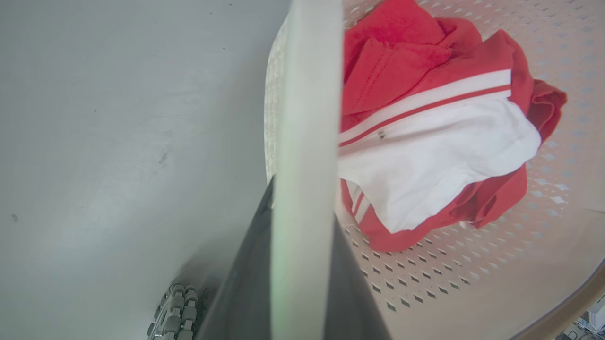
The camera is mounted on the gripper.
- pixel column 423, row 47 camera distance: 17 cm
